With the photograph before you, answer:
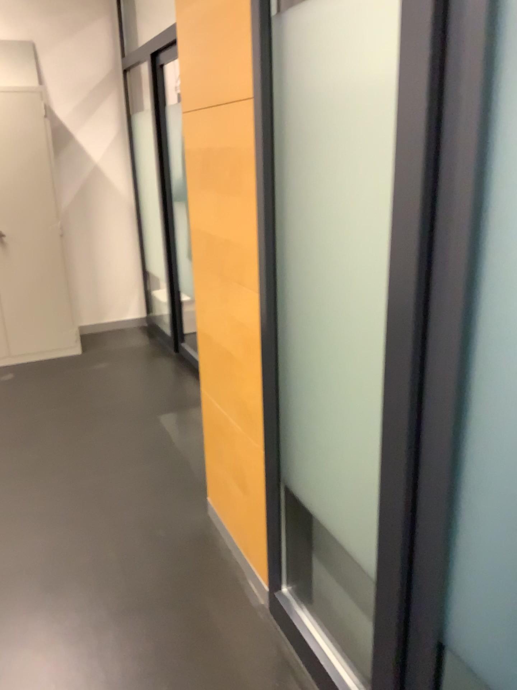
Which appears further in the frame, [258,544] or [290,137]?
[258,544]

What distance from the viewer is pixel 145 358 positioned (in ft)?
14.0

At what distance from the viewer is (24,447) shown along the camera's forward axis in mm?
3012

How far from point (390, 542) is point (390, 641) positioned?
0.92 feet

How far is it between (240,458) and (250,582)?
0.46 metres

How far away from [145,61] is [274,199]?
3716mm

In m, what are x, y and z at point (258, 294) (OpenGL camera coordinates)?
(0.00, 0.12, -1.59)

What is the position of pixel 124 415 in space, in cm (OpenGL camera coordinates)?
(-78, -45, -336)

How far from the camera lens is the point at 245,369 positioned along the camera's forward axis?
5.97 feet

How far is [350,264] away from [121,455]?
206 cm

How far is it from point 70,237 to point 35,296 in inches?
28.2

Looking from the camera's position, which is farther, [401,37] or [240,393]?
[240,393]

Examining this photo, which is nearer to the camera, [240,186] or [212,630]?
[240,186]

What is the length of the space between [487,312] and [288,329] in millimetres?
685

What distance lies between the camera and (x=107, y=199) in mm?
4738

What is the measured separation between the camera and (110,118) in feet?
15.0

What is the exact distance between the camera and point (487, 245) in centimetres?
88

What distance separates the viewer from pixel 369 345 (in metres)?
1.18

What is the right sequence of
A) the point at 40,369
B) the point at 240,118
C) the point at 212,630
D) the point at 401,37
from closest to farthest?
the point at 401,37
the point at 240,118
the point at 212,630
the point at 40,369

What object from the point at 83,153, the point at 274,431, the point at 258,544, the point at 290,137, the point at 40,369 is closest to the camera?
the point at 290,137

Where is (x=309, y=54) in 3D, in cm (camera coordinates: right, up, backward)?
(11, 61, -124)

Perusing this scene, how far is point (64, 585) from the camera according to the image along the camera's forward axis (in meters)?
2.05

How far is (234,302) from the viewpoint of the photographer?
180 cm
